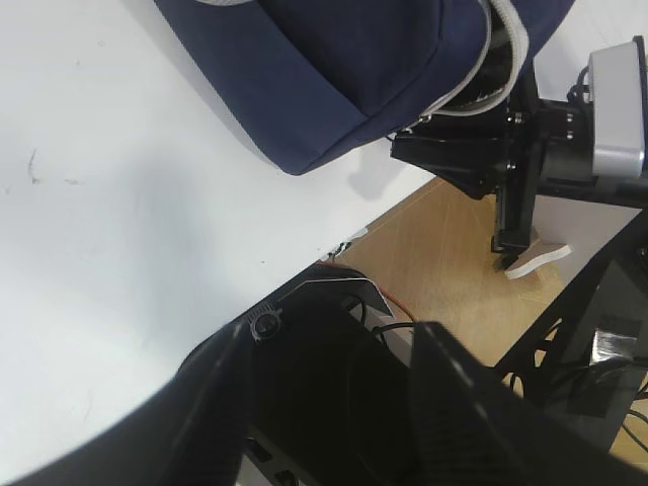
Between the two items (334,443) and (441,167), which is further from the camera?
(334,443)

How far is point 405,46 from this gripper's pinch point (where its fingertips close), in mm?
149

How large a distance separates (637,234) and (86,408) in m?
0.54

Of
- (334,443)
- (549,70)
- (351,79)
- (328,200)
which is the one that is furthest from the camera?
(334,443)

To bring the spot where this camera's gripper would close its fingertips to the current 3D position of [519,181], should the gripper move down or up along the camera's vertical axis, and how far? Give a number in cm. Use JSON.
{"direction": "up", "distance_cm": 5.6}

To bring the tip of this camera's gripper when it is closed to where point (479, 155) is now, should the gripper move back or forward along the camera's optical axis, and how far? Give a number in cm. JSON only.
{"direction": "forward", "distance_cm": 15.5}

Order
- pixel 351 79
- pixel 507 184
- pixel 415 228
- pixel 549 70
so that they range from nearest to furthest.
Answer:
pixel 351 79, pixel 507 184, pixel 549 70, pixel 415 228

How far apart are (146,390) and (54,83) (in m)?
0.20

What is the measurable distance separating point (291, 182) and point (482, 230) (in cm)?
113.9

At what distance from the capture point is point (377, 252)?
1.26 m

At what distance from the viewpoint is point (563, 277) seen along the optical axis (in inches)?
56.46

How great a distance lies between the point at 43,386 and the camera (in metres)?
0.30

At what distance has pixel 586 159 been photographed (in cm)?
25.5

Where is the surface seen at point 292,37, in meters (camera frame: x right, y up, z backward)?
(-0.016, 0.093, -0.246)

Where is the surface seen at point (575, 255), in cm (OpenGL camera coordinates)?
(67.5, -7.9, -134.8)

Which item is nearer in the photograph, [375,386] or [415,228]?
[375,386]

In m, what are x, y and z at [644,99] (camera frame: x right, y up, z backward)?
(0.153, 0.061, -0.241)

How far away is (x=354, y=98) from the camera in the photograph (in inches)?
9.66

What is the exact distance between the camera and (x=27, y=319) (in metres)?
0.30

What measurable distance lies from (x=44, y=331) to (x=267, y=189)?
0.17 meters

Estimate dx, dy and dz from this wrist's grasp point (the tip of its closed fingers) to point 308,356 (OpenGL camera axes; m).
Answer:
(-0.027, -0.168, -0.643)

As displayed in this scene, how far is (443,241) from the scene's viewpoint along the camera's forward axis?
1.35 metres

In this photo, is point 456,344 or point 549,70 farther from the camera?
point 549,70

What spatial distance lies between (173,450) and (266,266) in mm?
292

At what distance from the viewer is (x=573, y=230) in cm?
129.5

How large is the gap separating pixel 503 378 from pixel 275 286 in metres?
0.37

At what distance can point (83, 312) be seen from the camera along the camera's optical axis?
0.31 m
